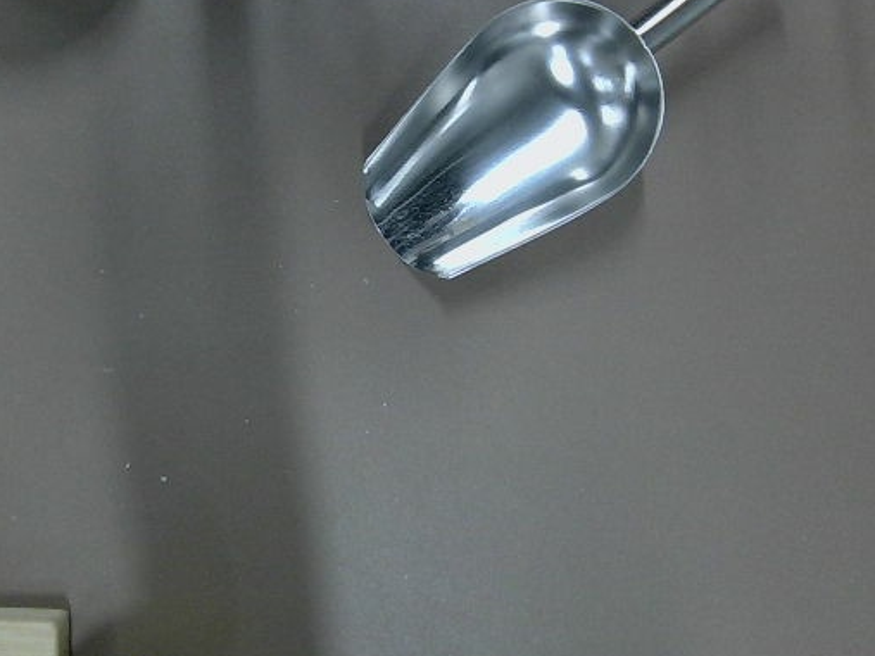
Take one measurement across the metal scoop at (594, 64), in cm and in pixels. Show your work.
Actual size ≈ 8.3 cm
Edges: (532, 2), (660, 130)
Size in pixels = sqrt((660 - 532)^2 + (130 - 2)^2) = 181 px
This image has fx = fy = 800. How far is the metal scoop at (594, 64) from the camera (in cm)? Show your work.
Depth = focal length * actual size / size in pixels = 800 * 8.3 / 181 = 36.7 cm
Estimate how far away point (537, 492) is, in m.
0.40
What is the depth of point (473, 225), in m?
0.38
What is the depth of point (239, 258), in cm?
40.6
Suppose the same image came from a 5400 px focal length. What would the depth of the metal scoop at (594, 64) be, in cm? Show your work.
Depth = focal length * actual size / size in pixels = 5400 * 8.3 / 181 = 247.6 cm
